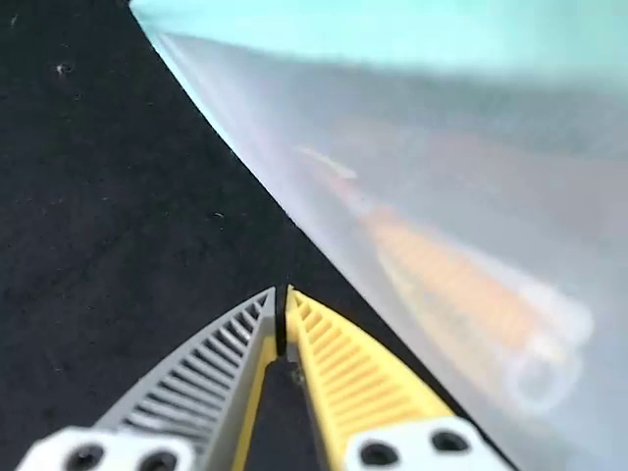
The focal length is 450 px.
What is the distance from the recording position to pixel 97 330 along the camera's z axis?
0.772 feet

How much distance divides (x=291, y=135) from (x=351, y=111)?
0.108 feet

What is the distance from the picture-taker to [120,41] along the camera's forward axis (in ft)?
0.846

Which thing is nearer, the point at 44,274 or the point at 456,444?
the point at 456,444

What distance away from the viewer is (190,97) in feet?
0.817

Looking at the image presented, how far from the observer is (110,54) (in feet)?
0.844

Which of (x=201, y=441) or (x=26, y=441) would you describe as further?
(x=26, y=441)

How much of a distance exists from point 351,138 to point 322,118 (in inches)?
0.73

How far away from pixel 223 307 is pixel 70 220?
98mm

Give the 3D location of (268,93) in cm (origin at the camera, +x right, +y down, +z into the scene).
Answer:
(-1.8, -7.1, 23.5)

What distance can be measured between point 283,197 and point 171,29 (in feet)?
0.391

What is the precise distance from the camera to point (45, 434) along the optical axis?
0.753 ft

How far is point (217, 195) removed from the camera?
240 millimetres

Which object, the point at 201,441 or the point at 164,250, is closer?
the point at 201,441

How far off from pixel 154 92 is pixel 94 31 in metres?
0.054

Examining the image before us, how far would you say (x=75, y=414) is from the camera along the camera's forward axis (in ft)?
0.755

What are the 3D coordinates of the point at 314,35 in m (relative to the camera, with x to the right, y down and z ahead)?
(0.006, -0.102, 0.236)

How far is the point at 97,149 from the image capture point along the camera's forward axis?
9.83 inches

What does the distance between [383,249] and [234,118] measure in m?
0.104

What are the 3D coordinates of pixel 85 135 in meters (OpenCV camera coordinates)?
(-0.122, -0.052, 0.252)

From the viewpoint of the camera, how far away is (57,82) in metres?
0.258
